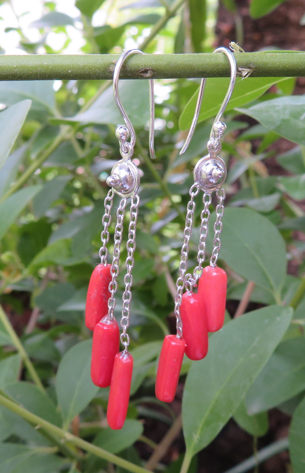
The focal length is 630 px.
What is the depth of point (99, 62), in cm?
9.3
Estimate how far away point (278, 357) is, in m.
0.130
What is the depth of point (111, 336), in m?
0.104
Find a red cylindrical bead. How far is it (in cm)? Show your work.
Location: (120, 390)
Opposite edges: (114, 429), (124, 351)
Size in pixels = sqrt((124 - 114)^2 + (429 - 351)^2) = 79 px
Actual size: about 1.3 cm
Depth = focal length * actual size / size in pixels = 630 * 1.3 / 79 = 10.4 cm
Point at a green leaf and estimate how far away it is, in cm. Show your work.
Location: (229, 372)
Opposite edges: (188, 454), (272, 305)
Size in pixels = sqrt((272 - 188)^2 + (454 - 305)^2) = 171 px
Actual size: about 3.2 cm
Depth = focal length * actual size / size in pixels = 630 * 3.2 / 171 = 11.8 cm
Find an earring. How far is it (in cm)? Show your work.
Location: (108, 273)
Opposite edges: (110, 427), (133, 49)
Size in pixels = sqrt((133 - 110)^2 + (427 - 49)^2) = 379 px
Actual size: about 6.2 cm
Depth = focal length * actual size / size in pixels = 630 * 6.2 / 379 = 10.3 cm
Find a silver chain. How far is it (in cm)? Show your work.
Location: (129, 270)
Opposite edges: (125, 351), (136, 194)
Size in pixels = sqrt((136 - 125)^2 + (351 - 194)^2) = 157 px
Actual size: about 2.6 cm
Depth = focal length * actual size / size in pixels = 630 * 2.6 / 157 = 10.4 cm
